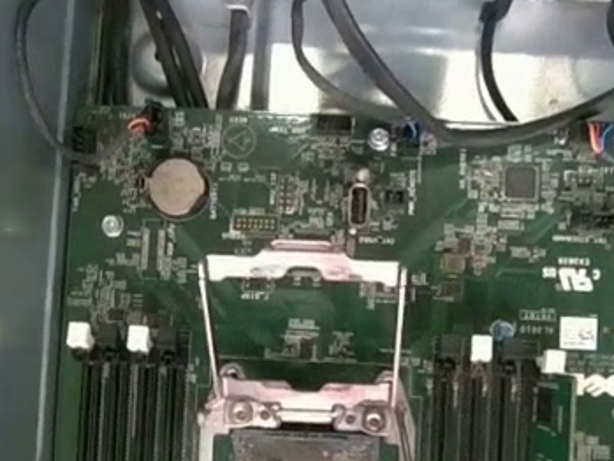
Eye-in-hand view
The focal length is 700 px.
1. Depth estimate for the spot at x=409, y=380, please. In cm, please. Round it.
24cm
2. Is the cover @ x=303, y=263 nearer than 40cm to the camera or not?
Yes
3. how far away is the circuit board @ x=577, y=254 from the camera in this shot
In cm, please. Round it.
24cm
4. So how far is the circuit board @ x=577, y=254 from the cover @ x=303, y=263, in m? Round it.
0.10m
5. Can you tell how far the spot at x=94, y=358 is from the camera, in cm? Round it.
24cm
